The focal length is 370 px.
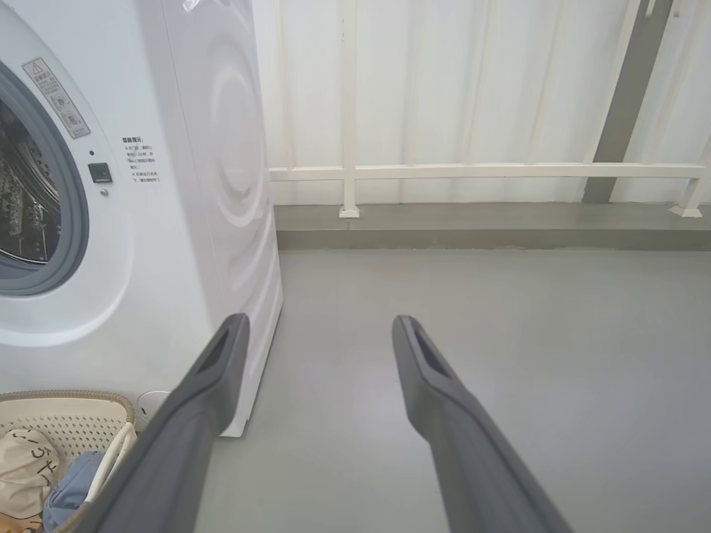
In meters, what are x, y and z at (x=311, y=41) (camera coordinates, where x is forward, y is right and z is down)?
(1.175, -0.141, -0.703)

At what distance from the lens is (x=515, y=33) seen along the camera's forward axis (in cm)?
113.1

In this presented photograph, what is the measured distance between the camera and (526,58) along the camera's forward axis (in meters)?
1.16

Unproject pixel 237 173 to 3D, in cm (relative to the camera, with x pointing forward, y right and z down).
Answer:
(57.3, -18.9, -14.8)

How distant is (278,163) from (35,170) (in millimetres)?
795

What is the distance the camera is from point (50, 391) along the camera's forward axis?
498mm

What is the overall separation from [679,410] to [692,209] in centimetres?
92.8

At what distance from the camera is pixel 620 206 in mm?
1425

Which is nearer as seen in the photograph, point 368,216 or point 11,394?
point 11,394

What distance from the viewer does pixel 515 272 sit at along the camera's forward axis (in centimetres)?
114.0

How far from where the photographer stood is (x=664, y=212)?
53.74 inches

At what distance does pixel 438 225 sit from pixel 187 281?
39.09 inches

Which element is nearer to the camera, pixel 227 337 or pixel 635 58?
pixel 227 337

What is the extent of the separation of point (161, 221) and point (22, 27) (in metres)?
0.22

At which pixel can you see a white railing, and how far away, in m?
[503, 172], 1.287 m

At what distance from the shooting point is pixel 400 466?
569mm

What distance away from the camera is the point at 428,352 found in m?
0.10

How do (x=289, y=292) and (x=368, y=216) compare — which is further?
(x=368, y=216)
